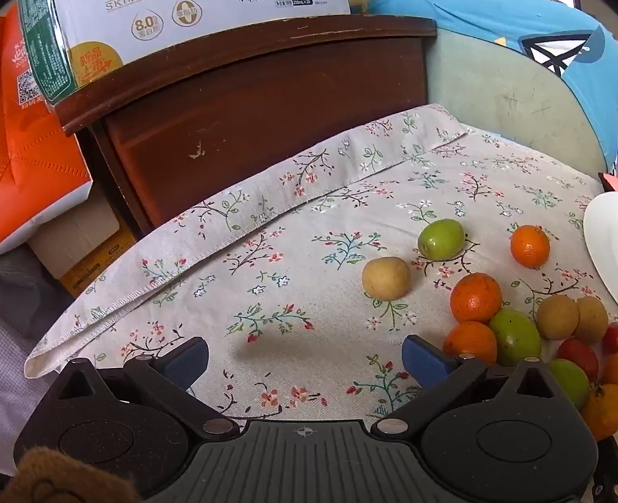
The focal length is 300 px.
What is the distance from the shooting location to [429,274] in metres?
0.19

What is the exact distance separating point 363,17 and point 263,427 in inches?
14.39

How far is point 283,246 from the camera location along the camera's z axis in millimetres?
242

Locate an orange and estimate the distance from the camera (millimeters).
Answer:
[530,246], 163 millimeters

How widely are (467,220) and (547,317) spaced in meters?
0.11

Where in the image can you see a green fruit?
[441,239]

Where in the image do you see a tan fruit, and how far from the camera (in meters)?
[386,278], 0.168 meters

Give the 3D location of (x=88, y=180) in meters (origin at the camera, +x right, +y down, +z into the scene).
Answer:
(-0.231, -0.079, 0.246)

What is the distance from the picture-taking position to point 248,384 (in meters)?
0.15

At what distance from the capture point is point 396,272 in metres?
0.17

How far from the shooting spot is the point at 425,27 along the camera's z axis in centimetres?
32.1

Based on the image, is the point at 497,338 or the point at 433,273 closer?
the point at 497,338

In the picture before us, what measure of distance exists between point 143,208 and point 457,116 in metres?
0.46

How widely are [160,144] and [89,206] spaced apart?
159 millimetres

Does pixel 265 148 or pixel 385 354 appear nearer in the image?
pixel 385 354

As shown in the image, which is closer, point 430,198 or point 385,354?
point 385,354

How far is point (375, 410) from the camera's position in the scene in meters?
0.13

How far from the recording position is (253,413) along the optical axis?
13.8 centimetres

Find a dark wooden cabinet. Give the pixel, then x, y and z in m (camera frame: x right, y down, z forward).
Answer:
[266, 123], at (-0.041, -0.123, 0.266)

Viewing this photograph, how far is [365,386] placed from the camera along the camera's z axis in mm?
141

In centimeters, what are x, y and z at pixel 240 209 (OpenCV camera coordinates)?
(-5.8, -3.6, 24.9)
